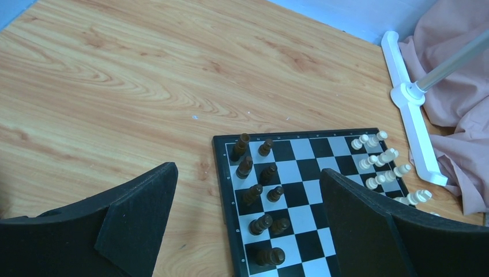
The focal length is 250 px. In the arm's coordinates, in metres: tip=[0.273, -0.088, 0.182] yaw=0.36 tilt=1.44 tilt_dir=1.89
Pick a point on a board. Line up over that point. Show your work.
Board: pixel (306, 152)
Spot straight below the gripper: (208, 231)
Gap right in the image ≈ 0.127 m
Gap up in the image ≈ 0.113 m
Image right, in the arm's axes = (cos(yaw), sin(yaw)) = (cos(0.36), sin(0.36)) = (0.936, 0.352)
Image up, in the arm's axes = (-sin(yaw), cos(yaw)) = (-0.352, 0.936)
Move = gap right * image right + gap up * image up = 0.127 * (0.936, 0.352) + 0.113 * (-0.352, 0.936) = (0.079, 0.150) m
New position = tip + move = (0.273, -0.088) + (0.079, 0.150) = (0.352, 0.062) m
Length of the move = sqrt(0.079^2 + 0.150^2) = 0.170 m
Already lined up (within 0.02 m)? 0.170 >= 0.02, so no
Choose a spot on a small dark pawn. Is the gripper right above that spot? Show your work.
Small dark pawn: pixel (274, 194)
Spot straight below the gripper: (208, 231)
Gap right in the image ≈ 0.069 m
Gap up in the image ≈ 0.038 m
Image right, in the arm's axes = (cos(yaw), sin(yaw)) = (cos(0.36), sin(0.36)) = (0.936, 0.352)
Image up, in the arm's axes = (-sin(yaw), cos(yaw)) = (-0.352, 0.936)
Move = gap right * image right + gap up * image up = 0.069 * (0.936, 0.352) + 0.038 * (-0.352, 0.936) = (0.051, 0.060) m
New position = tip + move = (0.273, -0.088) + (0.051, 0.060) = (0.324, -0.028) m
Length of the move = sqrt(0.051^2 + 0.060^2) = 0.079 m
Lined up (within 0.02 m)? 0.079 >= 0.02, so no
